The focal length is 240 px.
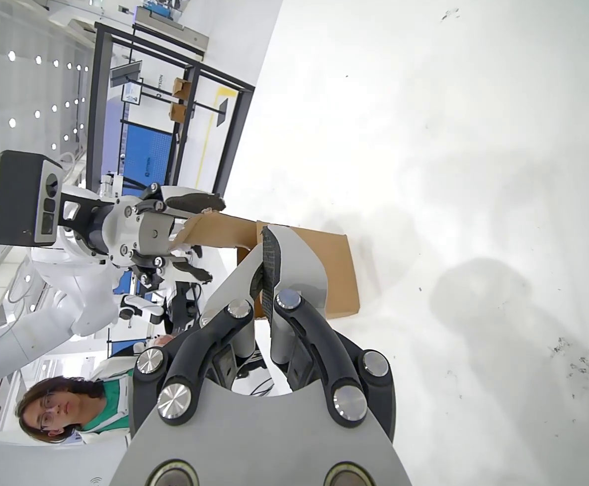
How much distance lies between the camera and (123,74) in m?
1.78

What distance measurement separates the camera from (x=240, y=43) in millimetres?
2324

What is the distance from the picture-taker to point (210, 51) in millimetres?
3013

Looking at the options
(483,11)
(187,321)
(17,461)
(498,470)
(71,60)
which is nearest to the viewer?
(498,470)

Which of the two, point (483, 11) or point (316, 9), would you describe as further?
point (316, 9)

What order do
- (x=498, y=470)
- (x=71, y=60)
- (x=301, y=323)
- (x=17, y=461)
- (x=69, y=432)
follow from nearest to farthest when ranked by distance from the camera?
1. (x=301, y=323)
2. (x=498, y=470)
3. (x=17, y=461)
4. (x=69, y=432)
5. (x=71, y=60)

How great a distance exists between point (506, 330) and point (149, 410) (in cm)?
20.2

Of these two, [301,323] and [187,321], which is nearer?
[301,323]

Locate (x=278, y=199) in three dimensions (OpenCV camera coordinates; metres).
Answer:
(-0.037, -0.070, 0.408)

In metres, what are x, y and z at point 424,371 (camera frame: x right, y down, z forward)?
(0.103, 0.105, 0.198)

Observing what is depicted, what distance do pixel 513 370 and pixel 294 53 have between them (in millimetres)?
471

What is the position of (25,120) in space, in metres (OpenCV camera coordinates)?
(-4.606, -2.119, 3.394)

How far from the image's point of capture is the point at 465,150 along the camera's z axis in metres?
0.19

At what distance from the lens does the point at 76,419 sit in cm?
89.6

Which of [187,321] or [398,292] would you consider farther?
[187,321]

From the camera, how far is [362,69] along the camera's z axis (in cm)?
27.1

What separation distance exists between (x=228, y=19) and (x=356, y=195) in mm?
3553

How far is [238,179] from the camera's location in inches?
21.49

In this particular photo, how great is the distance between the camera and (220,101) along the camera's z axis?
2552mm

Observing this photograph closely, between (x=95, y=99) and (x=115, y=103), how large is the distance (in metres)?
2.98

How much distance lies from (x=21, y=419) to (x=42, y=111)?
543.7 centimetres

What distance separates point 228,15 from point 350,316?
146.10 inches

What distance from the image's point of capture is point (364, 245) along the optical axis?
258mm
